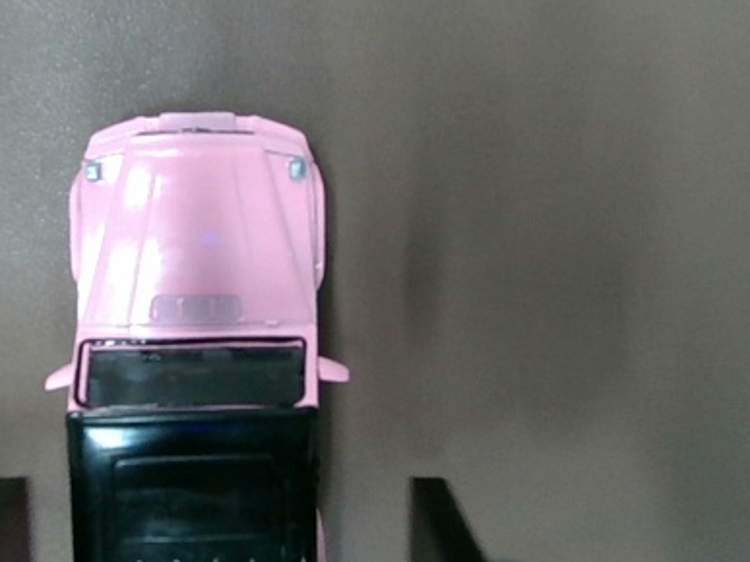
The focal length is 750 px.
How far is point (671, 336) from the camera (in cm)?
17.6
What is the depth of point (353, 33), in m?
0.166
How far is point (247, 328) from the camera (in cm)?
14.1
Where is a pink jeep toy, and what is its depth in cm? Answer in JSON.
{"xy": [198, 386], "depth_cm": 13.2}
